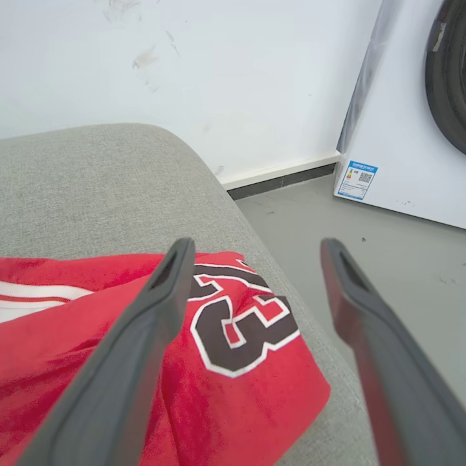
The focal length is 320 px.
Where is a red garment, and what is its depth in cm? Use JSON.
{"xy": [32, 362], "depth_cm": 13.4}
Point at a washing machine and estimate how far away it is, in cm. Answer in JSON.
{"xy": [422, 200], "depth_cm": 85.1}
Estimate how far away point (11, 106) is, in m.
0.487
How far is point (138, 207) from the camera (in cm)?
28.8
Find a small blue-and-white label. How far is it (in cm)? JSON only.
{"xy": [356, 179], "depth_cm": 84.5}
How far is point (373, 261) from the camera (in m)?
0.825
